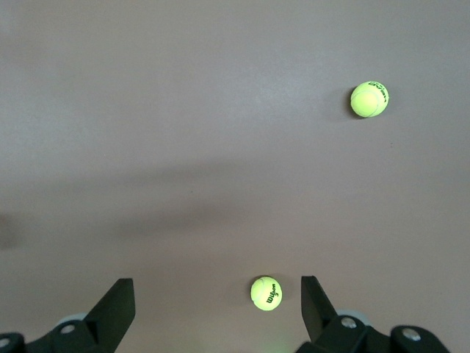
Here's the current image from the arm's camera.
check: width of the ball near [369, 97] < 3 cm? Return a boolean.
False
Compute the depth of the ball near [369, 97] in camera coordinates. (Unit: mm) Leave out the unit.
524
